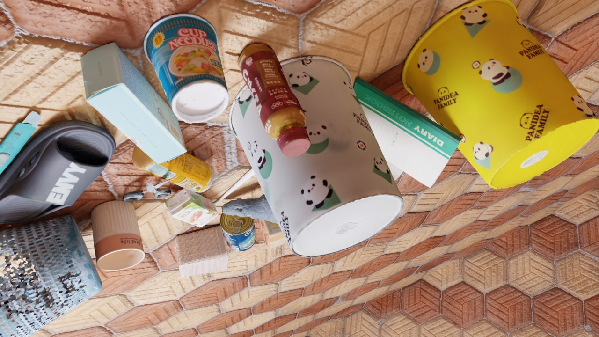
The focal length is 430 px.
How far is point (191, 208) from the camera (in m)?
0.84
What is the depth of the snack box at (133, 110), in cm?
58.3
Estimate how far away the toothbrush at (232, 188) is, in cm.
90.5
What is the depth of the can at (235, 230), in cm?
100.2
